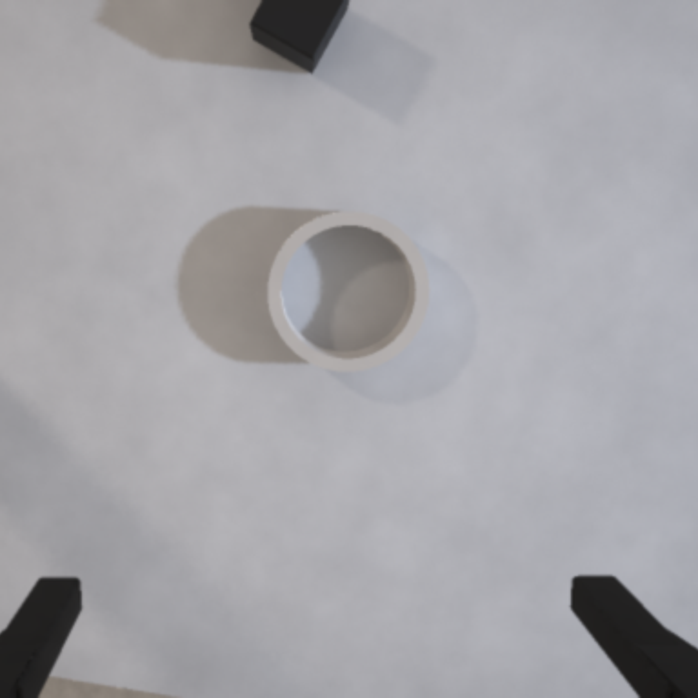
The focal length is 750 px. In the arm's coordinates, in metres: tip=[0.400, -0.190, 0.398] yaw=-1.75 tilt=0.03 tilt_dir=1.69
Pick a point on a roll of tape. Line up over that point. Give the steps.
Roll of tape: at (384, 344)
Spot straight below the gripper: (302, 351)
Gap right in the image ≈ 0.047 m
Gap up in the image ≈ 0.008 m
Image right, in the arm's axes = (cos(yaw), sin(yaw)) = (cos(-1.75), sin(-1.75)) = (-0.178, -0.984)
Image up, in the arm's axes = (-sin(yaw), cos(yaw)) = (0.984, -0.178)
Move = gap right × image right + gap up × image up = 0.047 × (-0.178, -0.984) + 0.008 × (0.984, -0.178) = (0.000, -0.048) m
New position = tip + move = (0.400, -0.190) + (0.000, -0.048) = (0.400, -0.238) m
Length of the move = √(0.000² + (-0.048)²) = 0.048 m
Lined up to begin with (within 0.02 m)? 0.048 ≥ 0.02, so no
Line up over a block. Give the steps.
Block: at (297, 28)
Spot straight below the gripper: (302, 351)
Gap right in the image ≈ -0.003 m
Gap up in the image ≈ 0.177 m
Image right, in the arm's axes = (cos(yaw), sin(yaw)) = (cos(-1.75), sin(-1.75)) = (-0.178, -0.984)
Image up, in the arm's axes = (-sin(yaw), cos(yaw)) = (0.984, -0.178)
Move = gap right × image right + gap up × image up = -0.003 × (-0.178, -0.984) + 0.177 × (0.984, -0.178) = (0.175, -0.029) m
New position = tip + move = (0.400, -0.190) + (0.175, -0.029) = (0.575, -0.219) m
Length of the move = √(0.175² + (-0.029)²) = 0.177 m
Lined up to begin with (within 0.02 m)? 0.177 ≥ 0.02, so no
